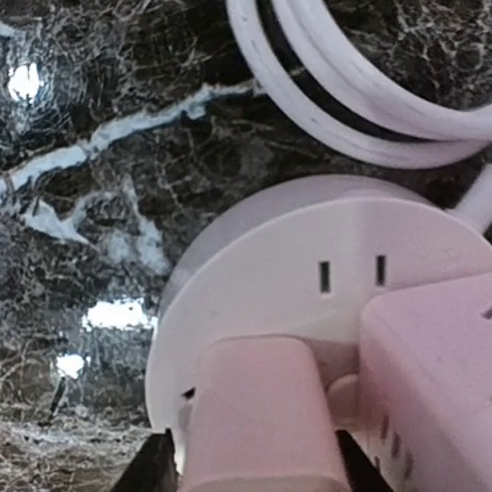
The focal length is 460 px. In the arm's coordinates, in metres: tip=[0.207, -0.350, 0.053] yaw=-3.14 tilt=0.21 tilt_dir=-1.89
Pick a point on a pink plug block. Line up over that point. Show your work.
Pink plug block: pixel (265, 466)
Where the gripper would land: (244, 361)
Offset right in the picture ≈ 0.000 m
Offset up in the picture ≈ 0.024 m (measured parallel to the ground, though from here the point appears below the landing spot)
Picture right, in the arm's axes = (cos(yaw), sin(yaw)) = (cos(-3.14), sin(-3.14)) = (-1.000, -0.002)
Picture up, in the arm's axes = (-sin(yaw), cos(yaw)) = (0.002, -1.000)
Move = offset right · picture right + offset up · picture up = 0.000 · (-1.000, -0.002) + 0.024 · (0.002, -1.000) = (0.000, -0.024) m
Target = tip + move = (0.207, -0.350) + (0.000, -0.024) = (0.207, -0.374) m
Length of the move = √(0.000² + (-0.024)²) = 0.024 m
Lined up to begin with (within 0.02 m)? 0.024 ≥ 0.02, so no
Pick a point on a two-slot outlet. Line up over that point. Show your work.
Two-slot outlet: pixel (380, 262)
Where the gripper would land: (244, 361)
Offset right in the picture ≈ 0.028 m
Offset up in the picture ≈ 0.041 m
Picture right, in the arm's axes = (cos(yaw), sin(yaw)) = (cos(-3.14), sin(-3.14)) = (-1.000, -0.002)
Picture up, in the arm's axes = (-sin(yaw), cos(yaw)) = (0.002, -1.000)
Move = offset right · picture right + offset up · picture up = 0.028 · (-1.000, -0.002) + 0.041 · (0.002, -1.000) = (-0.028, -0.041) m
Target = tip + move = (0.207, -0.350) + (-0.028, -0.041) = (0.179, -0.391) m
Length of the move = √((-0.028)² + (-0.041)²) = 0.050 m
Lined up to begin with (within 0.02 m)? 0.050 ≥ 0.02, so no
